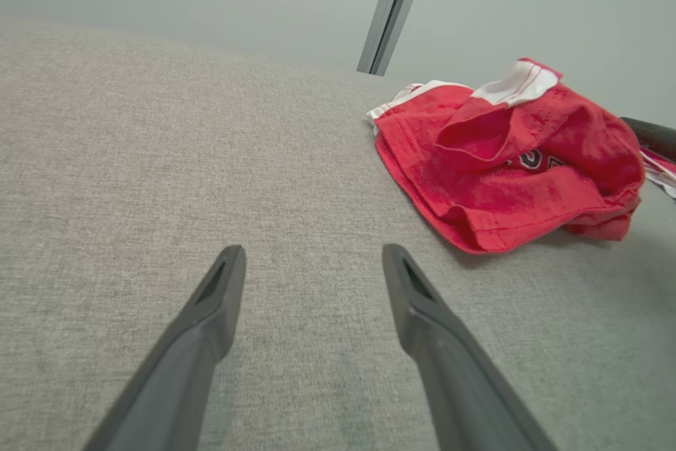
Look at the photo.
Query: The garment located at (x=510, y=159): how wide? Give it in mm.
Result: 143mm
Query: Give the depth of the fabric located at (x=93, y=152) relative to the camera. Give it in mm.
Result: 187mm
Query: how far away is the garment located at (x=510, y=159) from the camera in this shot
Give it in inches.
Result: 8.0in
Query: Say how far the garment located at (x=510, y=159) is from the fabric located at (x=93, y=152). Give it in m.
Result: 0.238m
